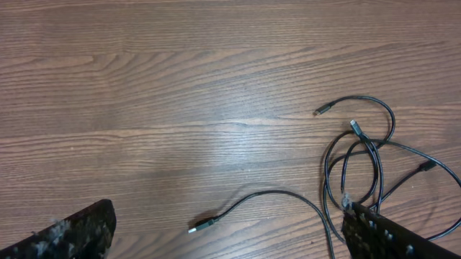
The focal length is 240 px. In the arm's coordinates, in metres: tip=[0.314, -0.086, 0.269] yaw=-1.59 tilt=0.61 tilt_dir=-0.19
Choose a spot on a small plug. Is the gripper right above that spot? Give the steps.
Small plug: at (209, 221)
Spot straight below the gripper: (208, 176)
Error right in the picture ≈ 0.003 m
Error up in the picture ≈ -0.066 m
Picture right, in the arm's axes = (cos(yaw), sin(yaw)) = (cos(-1.59), sin(-1.59)) = (-0.019, -1.000)
Picture up, in the arm's axes = (-sin(yaw), cos(yaw)) = (1.000, -0.019)
Move = error right * picture right + error up * picture up = 0.003 * (-0.019, -1.000) + (-0.066) * (1.000, -0.019) = (-0.066, -0.002) m
New position = tip + move = (0.314, -0.086) + (-0.066, -0.002) = (0.248, -0.088) m
Length of the move = sqrt((-0.066)^2 + (-0.002)^2) = 0.066 m
Lined up (within 0.02 m)? 0.066 >= 0.02, so no
